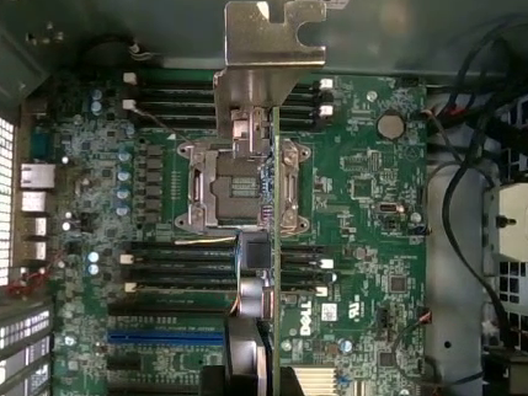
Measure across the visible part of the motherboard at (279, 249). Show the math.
Actual size ≈ 28.2 cm
Opposite edges: (57, 251), (425, 249)
Size in pixels = √((425 − 57)² + (251 − 249)²) = 368 px
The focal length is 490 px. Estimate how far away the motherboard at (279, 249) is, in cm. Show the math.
Depth = focal length × actual size / size in pixels = 490 × 28.2 / 368 = 37.5 cm
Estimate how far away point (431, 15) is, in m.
0.28
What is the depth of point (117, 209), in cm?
36.5
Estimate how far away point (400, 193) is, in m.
0.38
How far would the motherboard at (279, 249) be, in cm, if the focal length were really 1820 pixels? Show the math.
Depth = focal length × actual size / size in pixels = 1820 × 28.2 / 368 = 139.5 cm
